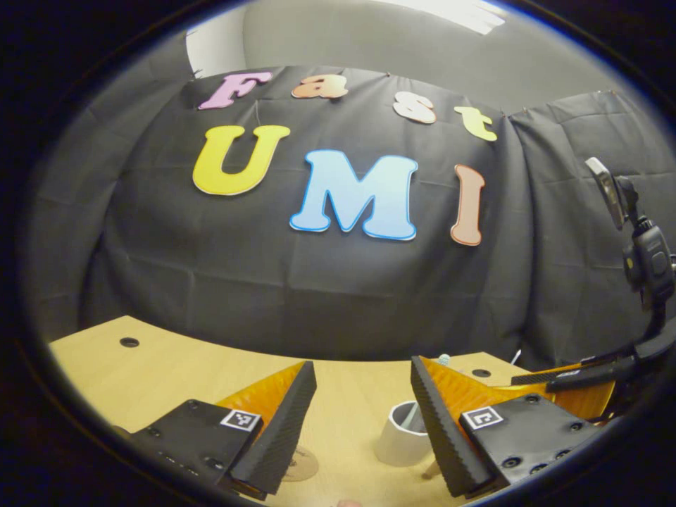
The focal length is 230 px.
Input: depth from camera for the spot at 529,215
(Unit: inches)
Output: Approximately 29.9 inches
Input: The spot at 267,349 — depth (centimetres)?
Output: Approximately 64.5 centimetres
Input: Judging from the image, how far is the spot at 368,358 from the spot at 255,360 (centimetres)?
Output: Approximately 38.5 centimetres
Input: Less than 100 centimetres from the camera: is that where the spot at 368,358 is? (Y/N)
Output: Y
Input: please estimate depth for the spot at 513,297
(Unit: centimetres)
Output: Approximately 75.1 centimetres
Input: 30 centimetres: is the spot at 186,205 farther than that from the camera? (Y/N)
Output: Y
